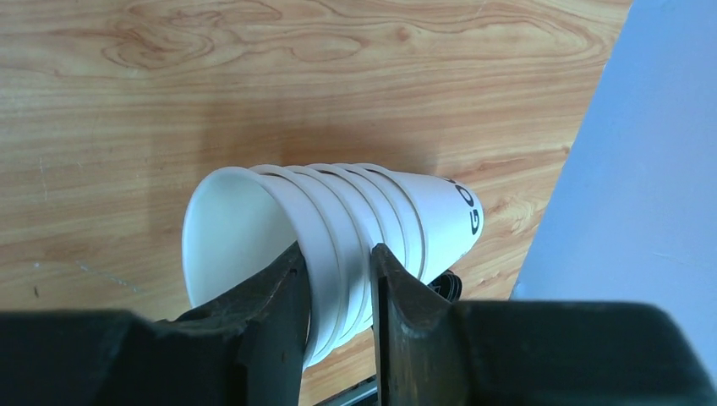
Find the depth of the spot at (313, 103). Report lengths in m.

0.218 m

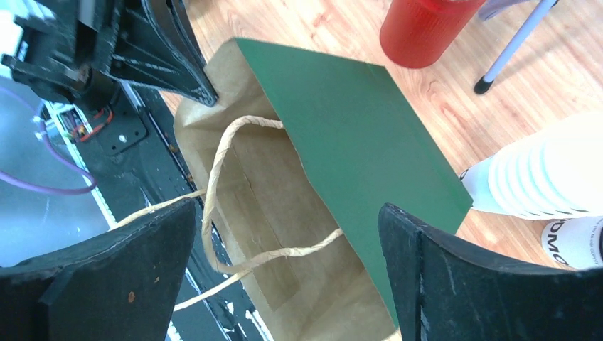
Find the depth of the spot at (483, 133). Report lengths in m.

0.463 m

